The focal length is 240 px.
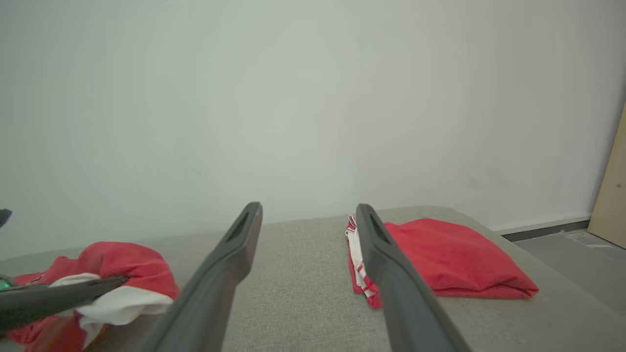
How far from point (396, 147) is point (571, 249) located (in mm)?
726

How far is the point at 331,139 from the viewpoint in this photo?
26.70 inches

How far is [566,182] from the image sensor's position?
802 millimetres

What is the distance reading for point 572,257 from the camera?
73.8 cm

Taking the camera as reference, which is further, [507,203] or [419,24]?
[507,203]

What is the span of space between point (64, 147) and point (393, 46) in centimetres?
90.8

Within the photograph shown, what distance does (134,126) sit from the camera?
61.5 centimetres

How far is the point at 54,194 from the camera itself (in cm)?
65.2

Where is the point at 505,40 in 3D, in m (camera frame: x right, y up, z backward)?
(0.535, 0.372, -0.639)

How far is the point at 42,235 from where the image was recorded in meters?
0.686

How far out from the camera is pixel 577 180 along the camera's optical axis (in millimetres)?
803

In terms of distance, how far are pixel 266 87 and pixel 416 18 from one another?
0.423m

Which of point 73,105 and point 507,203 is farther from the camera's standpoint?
point 507,203

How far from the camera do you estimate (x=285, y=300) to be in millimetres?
288

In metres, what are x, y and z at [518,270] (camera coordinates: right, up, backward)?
(0.245, -0.112, -0.276)

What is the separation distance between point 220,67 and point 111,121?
0.317m

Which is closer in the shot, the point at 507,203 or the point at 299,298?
the point at 299,298
